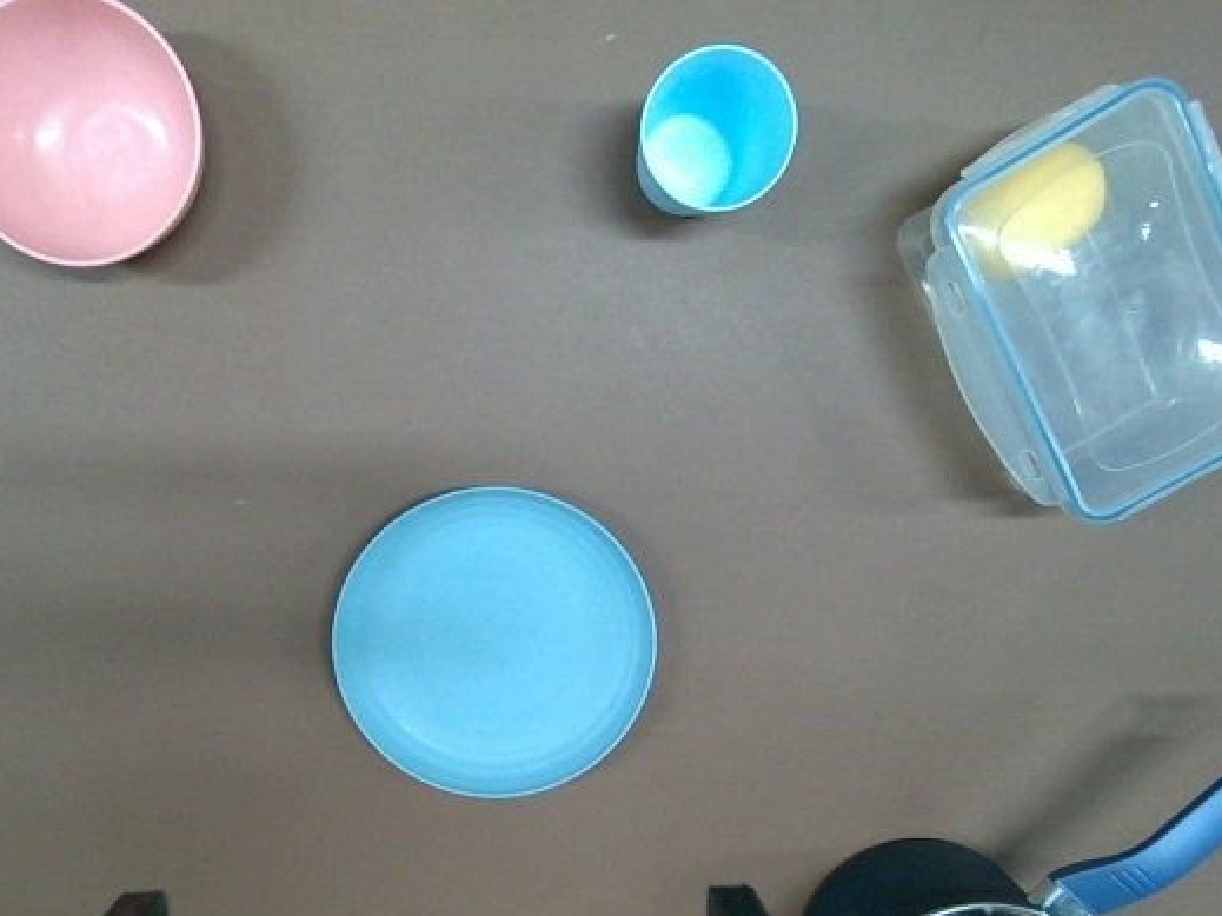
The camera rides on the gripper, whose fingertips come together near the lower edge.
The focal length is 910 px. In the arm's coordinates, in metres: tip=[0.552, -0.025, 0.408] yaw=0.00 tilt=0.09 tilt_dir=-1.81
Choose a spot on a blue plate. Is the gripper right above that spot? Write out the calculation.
Blue plate: at (493, 639)
Where the gripper would land: (492, 529)
Error right in the image ≈ -0.001 m
Error up in the image ≈ -0.070 m
Image right, in the arm's axes = (cos(yaw), sin(yaw)) = (cos(0.00), sin(0.00)) = (1.000, 0.000)
Image up, in the arm's axes = (-sin(yaw), cos(yaw)) = (0.000, 1.000)
Move = error right · image right + error up · image up = -0.001 · (1.000, 0.000) + (-0.070) · (0.000, 1.000) = (-0.001, -0.070) m
Target = tip + move = (0.552, -0.025) + (-0.001, -0.070) = (0.551, -0.095) m
Length of the move = √((-0.001)² + (-0.070)²) = 0.070 m
Lined up (within 0.02 m)? 0.070 ≥ 0.02, so no
